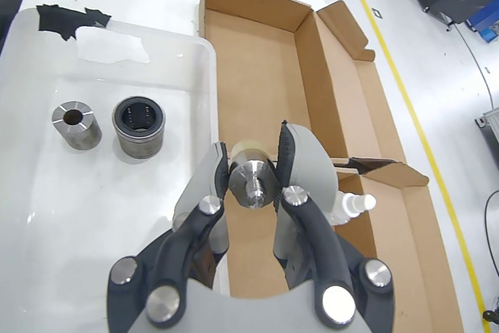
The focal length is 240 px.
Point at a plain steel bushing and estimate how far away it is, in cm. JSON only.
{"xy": [77, 126], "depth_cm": 23.8}
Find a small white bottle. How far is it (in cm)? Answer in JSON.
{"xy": [354, 204], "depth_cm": 24.3}
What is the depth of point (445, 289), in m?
0.405
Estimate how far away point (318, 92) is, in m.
0.418
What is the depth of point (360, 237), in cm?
32.8
